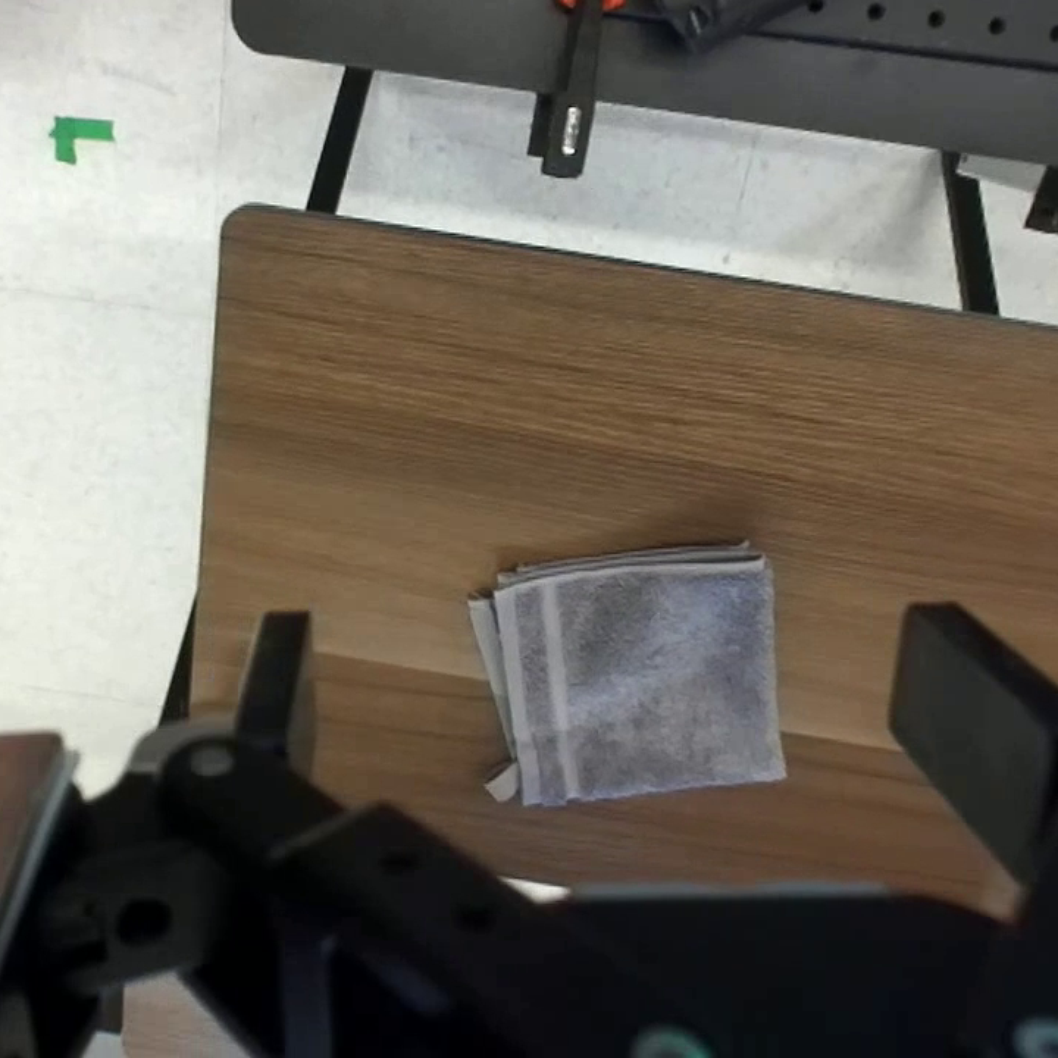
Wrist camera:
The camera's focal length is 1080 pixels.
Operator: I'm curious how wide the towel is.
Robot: Around 182 millimeters.
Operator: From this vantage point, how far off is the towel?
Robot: Around 695 millimeters.
